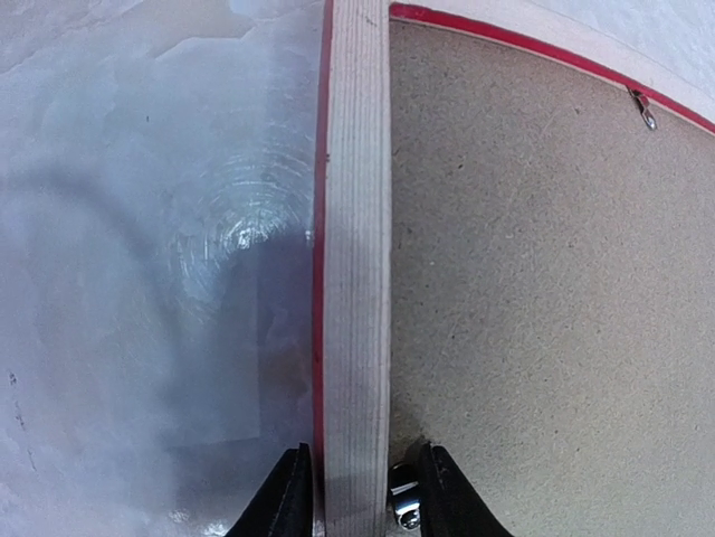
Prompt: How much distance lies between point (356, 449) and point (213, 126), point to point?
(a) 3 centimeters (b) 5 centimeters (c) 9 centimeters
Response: c

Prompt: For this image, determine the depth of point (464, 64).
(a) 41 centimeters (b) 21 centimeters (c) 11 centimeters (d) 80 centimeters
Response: c

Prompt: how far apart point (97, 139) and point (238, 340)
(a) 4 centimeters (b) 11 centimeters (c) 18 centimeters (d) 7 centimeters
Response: d

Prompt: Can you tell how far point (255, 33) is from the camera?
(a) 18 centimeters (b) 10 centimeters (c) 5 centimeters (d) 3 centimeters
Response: b

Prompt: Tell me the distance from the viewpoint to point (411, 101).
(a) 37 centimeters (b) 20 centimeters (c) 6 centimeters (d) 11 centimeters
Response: d

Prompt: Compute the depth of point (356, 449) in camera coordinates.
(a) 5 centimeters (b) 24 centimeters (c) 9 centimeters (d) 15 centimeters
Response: c

